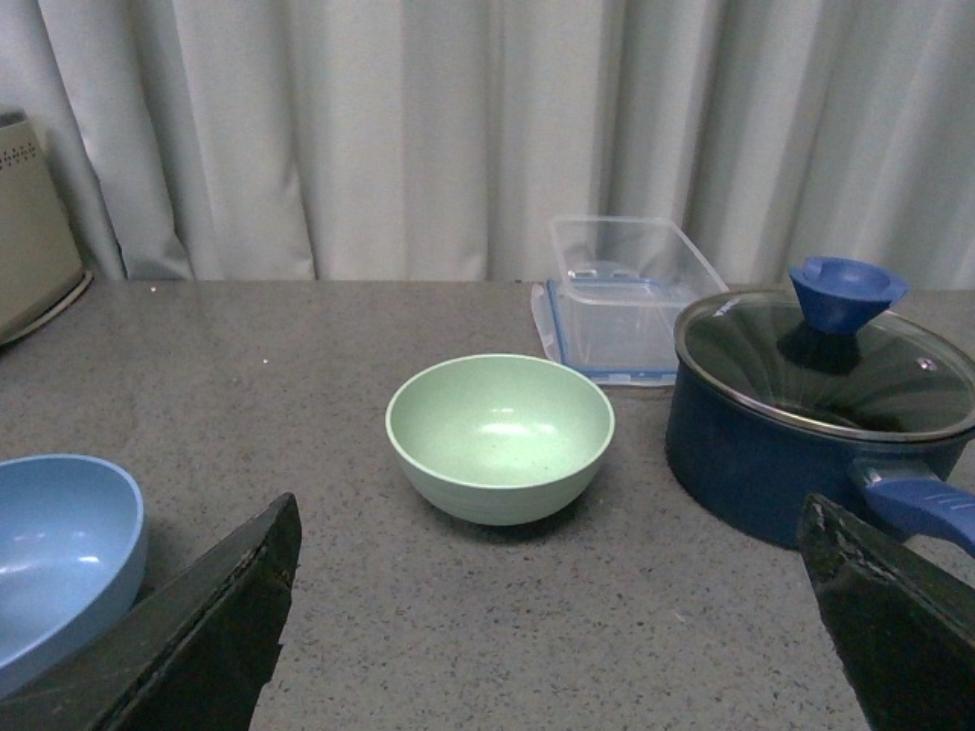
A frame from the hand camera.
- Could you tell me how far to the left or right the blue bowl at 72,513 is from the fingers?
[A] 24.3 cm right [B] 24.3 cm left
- B
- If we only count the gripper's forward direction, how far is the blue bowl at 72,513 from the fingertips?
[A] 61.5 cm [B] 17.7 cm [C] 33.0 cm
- B
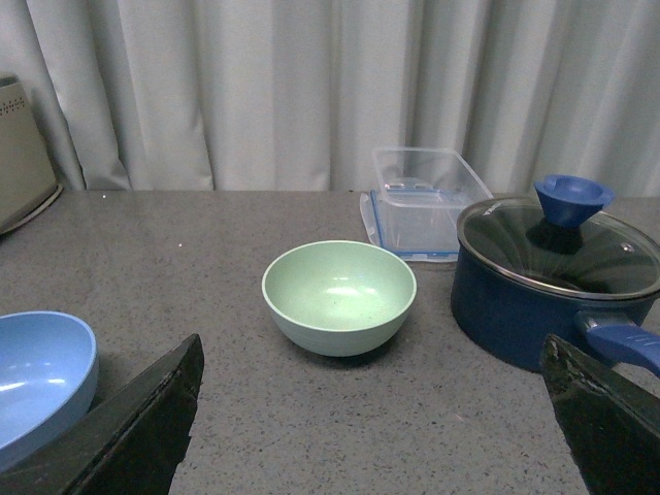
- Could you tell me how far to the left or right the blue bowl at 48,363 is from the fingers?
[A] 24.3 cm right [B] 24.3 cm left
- B
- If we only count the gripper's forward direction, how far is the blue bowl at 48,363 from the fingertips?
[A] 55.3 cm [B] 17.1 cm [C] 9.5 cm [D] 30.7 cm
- B
